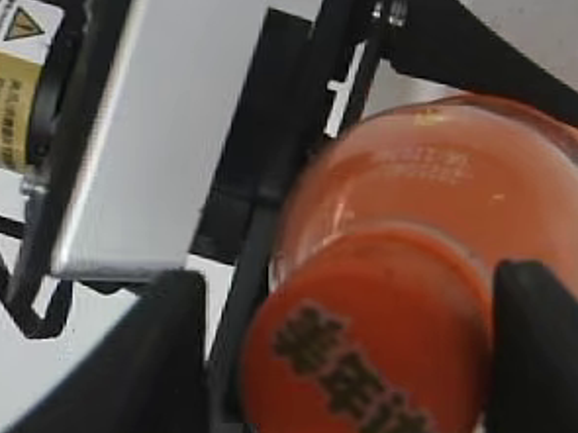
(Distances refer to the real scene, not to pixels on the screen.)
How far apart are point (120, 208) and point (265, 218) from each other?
0.223 ft

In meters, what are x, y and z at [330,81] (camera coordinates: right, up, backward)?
(0.010, 0.033, -0.229)

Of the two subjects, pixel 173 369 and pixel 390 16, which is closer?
pixel 173 369

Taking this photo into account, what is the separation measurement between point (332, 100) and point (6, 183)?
208 millimetres

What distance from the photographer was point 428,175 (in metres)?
0.15

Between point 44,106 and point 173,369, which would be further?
point 44,106

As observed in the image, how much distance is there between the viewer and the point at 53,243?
169 millimetres

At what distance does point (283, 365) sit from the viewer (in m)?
0.12

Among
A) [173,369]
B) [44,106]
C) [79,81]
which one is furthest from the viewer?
[44,106]

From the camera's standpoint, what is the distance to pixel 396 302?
11.2 centimetres

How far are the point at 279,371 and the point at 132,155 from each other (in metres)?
0.06

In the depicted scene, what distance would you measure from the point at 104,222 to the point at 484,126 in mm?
67

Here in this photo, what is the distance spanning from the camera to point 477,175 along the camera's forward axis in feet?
0.49

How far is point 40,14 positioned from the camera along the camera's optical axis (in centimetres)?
22.8

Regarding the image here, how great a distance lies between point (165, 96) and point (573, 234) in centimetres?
7.1

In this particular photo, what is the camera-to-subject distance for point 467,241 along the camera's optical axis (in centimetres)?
13.4

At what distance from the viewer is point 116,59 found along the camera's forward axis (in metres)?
0.16

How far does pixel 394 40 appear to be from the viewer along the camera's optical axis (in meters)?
0.23

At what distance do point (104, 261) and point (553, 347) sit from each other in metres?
0.09

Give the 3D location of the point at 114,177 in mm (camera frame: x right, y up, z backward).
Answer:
(-29, 7, -164)

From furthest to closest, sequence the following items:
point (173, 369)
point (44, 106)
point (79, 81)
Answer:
point (44, 106) > point (79, 81) > point (173, 369)

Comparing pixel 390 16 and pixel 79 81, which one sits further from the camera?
pixel 390 16

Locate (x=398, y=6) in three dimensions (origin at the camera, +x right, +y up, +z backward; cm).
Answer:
(2.7, 5.1, -23.0)
